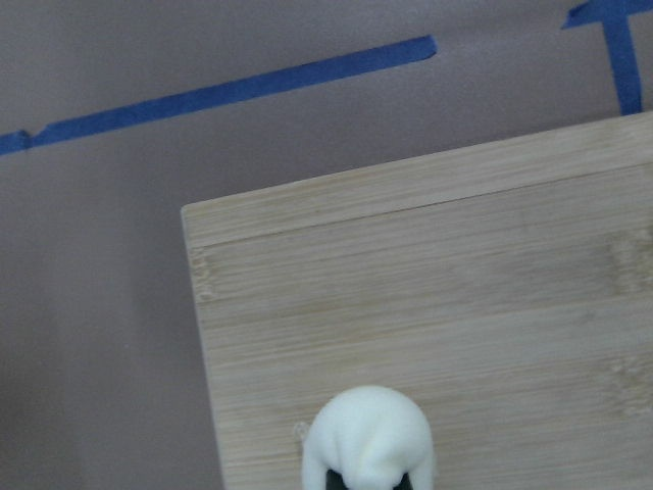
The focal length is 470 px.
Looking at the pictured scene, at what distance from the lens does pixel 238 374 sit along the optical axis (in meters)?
0.194

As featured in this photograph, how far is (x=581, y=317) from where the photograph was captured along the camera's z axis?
0.570 feet

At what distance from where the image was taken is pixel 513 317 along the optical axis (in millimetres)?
178

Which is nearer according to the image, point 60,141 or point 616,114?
point 616,114

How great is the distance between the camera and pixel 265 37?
0.697ft

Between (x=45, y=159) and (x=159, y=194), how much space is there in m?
0.061

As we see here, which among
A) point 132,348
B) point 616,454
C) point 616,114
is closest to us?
point 616,454

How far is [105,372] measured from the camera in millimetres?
218

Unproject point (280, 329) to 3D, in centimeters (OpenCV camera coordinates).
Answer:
(-1.9, 3.5, 19.2)

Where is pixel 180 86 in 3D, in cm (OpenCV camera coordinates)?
(-6.8, -7.3, 21.8)

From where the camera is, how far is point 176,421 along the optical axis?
0.212 m

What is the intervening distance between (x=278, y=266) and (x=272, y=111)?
71mm

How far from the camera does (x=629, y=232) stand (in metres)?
0.172

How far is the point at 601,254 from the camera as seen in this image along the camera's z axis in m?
0.174

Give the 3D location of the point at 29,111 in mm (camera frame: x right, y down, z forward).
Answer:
(-145, -64, 228)

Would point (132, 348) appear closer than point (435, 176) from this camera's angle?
No

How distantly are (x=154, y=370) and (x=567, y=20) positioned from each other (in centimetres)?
23.3

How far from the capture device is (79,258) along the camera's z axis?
22.2cm

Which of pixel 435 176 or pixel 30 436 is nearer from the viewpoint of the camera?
pixel 435 176

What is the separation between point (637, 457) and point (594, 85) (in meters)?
0.144

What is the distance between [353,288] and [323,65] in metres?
0.099

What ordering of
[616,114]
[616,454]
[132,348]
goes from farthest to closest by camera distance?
[132,348]
[616,114]
[616,454]

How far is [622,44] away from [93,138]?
0.236m
